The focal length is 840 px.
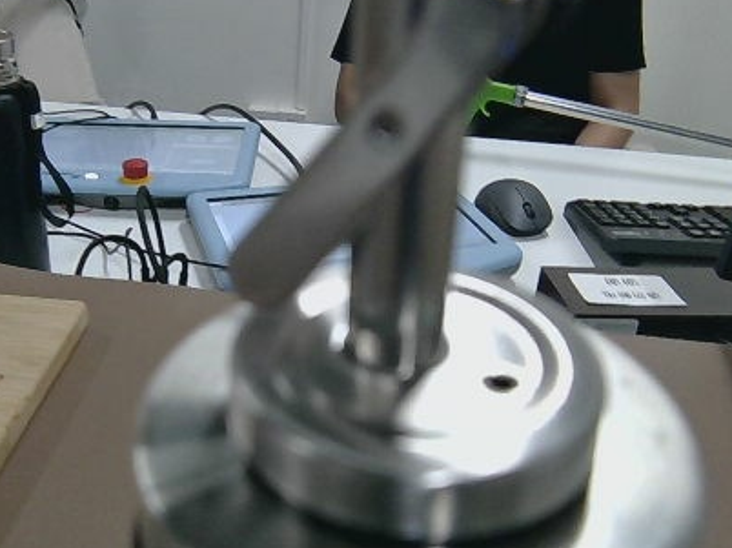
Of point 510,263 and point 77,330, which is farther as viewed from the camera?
point 510,263

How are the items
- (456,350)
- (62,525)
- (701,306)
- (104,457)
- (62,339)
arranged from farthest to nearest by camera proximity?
(701,306) → (62,339) → (104,457) → (62,525) → (456,350)

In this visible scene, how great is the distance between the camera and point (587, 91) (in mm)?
1497

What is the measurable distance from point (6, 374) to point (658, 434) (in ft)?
1.20

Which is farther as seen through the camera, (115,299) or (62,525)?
(115,299)

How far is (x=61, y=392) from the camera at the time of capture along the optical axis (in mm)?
454

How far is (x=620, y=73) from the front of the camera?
148.0 cm

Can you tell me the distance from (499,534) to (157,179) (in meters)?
0.82

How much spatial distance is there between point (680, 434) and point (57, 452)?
33.0 cm

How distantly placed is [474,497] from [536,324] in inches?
1.65

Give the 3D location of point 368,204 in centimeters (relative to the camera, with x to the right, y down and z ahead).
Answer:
(0.0, -1.2, 14.4)

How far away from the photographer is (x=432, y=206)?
0.15 m

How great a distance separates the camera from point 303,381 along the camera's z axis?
0.505 ft

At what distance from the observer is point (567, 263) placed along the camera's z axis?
2.907 feet

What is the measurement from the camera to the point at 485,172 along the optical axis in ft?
3.62

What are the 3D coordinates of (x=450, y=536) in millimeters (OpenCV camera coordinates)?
(14, 44, 141)

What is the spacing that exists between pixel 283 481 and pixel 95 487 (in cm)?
28.0

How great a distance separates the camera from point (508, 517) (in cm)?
14.2

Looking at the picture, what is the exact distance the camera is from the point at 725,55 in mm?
2342

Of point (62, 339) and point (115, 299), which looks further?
point (115, 299)

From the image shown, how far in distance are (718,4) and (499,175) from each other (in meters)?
1.51

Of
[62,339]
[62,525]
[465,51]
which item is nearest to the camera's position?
[465,51]

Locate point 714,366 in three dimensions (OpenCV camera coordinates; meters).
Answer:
(0.213, 0.057, 0.540)
